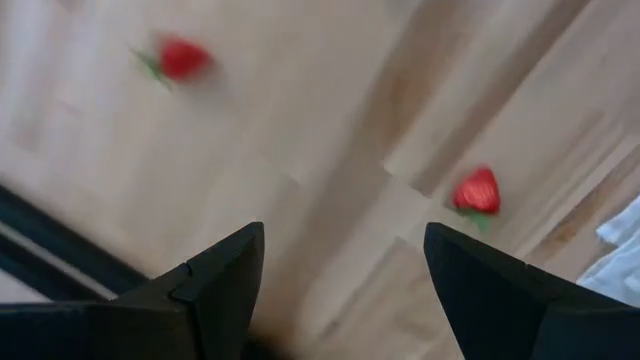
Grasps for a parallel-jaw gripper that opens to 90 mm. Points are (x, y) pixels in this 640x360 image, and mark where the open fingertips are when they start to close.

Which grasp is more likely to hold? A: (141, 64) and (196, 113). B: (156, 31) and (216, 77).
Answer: B

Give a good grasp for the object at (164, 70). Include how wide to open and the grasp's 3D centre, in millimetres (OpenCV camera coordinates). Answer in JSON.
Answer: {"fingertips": [[161, 46], [206, 74]], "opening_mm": 40, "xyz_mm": [-104, -92, 243]}

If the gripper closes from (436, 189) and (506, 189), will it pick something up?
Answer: Yes

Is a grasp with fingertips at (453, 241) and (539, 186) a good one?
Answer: No

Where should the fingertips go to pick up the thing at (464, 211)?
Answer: [[441, 213], [506, 164]]

